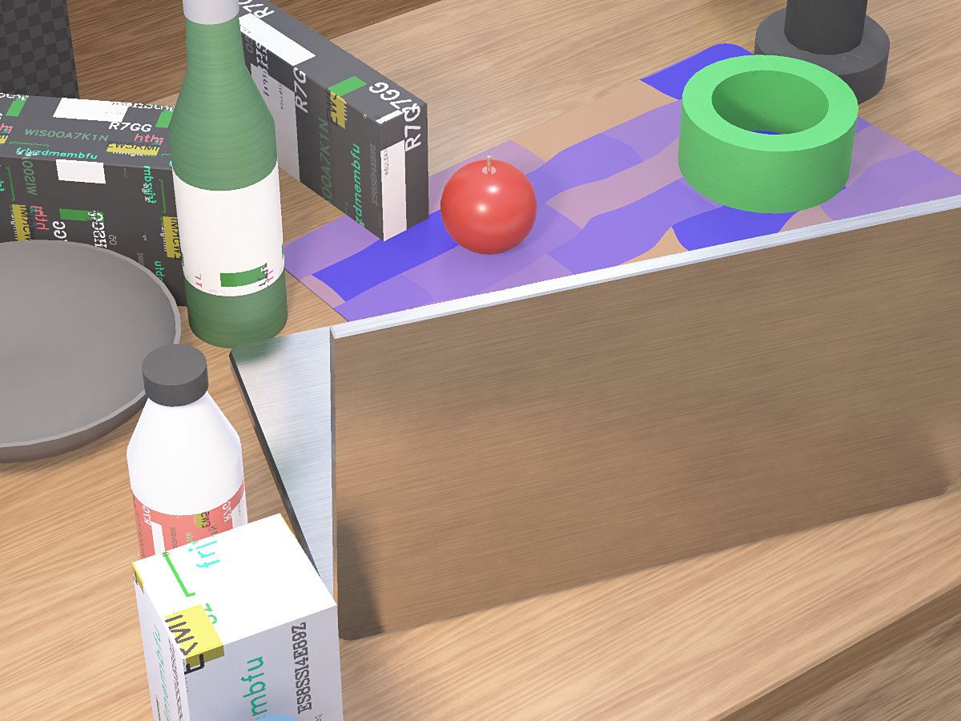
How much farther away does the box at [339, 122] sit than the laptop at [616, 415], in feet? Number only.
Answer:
1.0
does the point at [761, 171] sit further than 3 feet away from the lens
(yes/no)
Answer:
Yes
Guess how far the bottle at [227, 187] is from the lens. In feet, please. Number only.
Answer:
4.0
